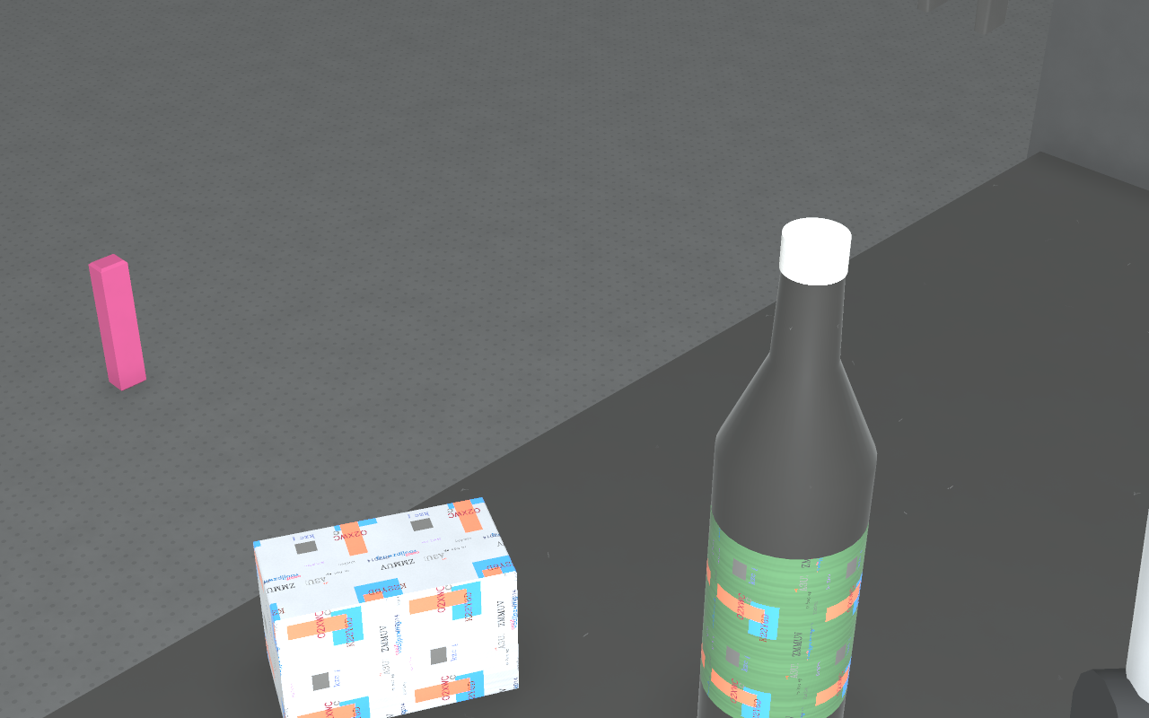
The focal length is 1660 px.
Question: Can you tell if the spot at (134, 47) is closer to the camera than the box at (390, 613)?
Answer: nope

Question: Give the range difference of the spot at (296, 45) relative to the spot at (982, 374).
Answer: 243.6 cm

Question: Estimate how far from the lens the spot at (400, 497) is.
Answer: 227.7 cm

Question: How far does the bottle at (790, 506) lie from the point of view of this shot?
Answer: 75.4 cm

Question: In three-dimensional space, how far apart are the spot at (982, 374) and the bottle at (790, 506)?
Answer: 46.3 cm

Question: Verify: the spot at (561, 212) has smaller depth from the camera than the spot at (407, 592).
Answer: nope

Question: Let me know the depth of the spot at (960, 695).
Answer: 90.7 cm

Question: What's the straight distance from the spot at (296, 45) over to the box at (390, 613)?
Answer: 291.9 cm

